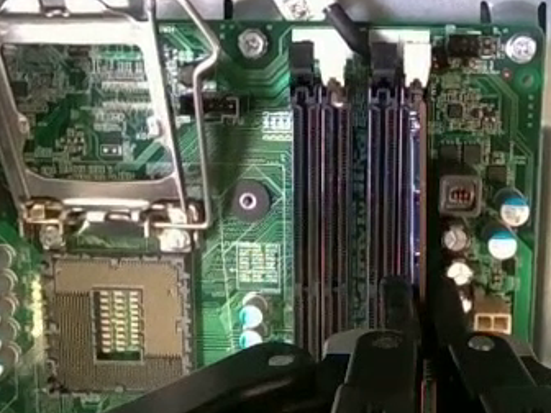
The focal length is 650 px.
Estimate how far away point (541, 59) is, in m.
0.17
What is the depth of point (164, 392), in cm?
9.8
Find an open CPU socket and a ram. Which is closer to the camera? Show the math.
Open CPU socket: at (113, 318), depth: about 18.5 cm
Ram: at (412, 195), depth: about 16.3 cm
Depths: 16.3 < 18.5
Answer: ram
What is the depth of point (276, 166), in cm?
17.8
